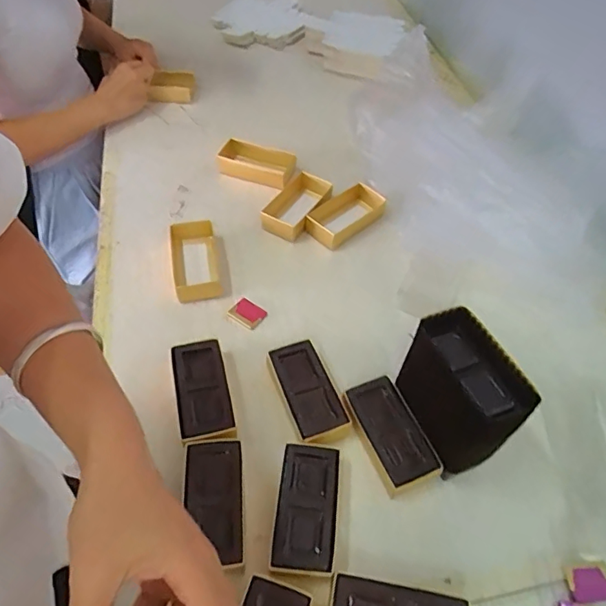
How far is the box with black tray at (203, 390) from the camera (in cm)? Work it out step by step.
Endpoints: (194, 342), (210, 437)
True span ~ 10.5 cm
Span in the image = sqrt((210 - 194)**2 + (437 - 342)**2) = 96 px
Focal length ~ 500 px
Distance = focal length * true span / span in the image = 500 * 10.5 / 96 = 54.7 cm
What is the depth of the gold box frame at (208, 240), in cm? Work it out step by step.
Endpoints: (190, 221), (200, 301)
True span ~ 10.6 cm
Span in the image = sqrt((200 - 190)**2 + (301 - 221)**2) = 81 px
Distance = focal length * true span / span in the image = 500 * 10.6 / 81 = 65.4 cm
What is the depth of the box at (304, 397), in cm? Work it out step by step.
Endpoints: (287, 345), (331, 441)
True span ~ 11.6 cm
Span in the image = sqrt((331 - 287)**2 + (441 - 345)**2) = 106 px
Distance = focal length * true span / span in the image = 500 * 11.6 / 106 = 54.7 cm
